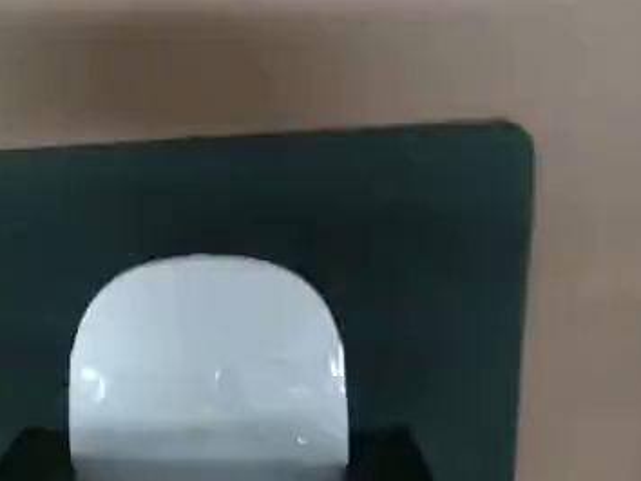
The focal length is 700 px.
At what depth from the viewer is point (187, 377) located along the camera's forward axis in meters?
0.128

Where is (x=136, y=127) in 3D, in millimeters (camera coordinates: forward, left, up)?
(177, 47, 29)

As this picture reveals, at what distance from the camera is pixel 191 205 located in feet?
0.603

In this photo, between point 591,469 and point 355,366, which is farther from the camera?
point 591,469

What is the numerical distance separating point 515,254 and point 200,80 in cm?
9.7

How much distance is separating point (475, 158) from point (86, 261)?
10.7 centimetres

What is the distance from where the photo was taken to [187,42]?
0.561 ft

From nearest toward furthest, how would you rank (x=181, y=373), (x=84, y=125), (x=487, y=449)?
(x=181, y=373) < (x=84, y=125) < (x=487, y=449)

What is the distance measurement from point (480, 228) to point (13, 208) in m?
0.125

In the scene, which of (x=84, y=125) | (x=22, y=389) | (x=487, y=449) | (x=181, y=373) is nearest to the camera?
(x=181, y=373)

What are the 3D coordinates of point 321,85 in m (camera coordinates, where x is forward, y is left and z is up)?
(0.178, 0.000, 0.039)

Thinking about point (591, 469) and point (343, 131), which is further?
point (591, 469)

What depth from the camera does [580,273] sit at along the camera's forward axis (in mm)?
202

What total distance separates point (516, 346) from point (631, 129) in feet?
0.220

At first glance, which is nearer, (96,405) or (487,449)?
(96,405)

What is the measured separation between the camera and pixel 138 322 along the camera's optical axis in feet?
0.416

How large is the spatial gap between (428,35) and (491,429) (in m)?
0.118

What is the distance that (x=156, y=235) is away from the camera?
0.186 m

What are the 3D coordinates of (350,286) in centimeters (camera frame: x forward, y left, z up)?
(19.5, -0.8, -1.3)

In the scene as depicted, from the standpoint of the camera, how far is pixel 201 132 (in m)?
0.179

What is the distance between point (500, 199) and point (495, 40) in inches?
1.63

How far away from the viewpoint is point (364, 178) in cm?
18.6

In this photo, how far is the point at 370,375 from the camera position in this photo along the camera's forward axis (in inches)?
8.08
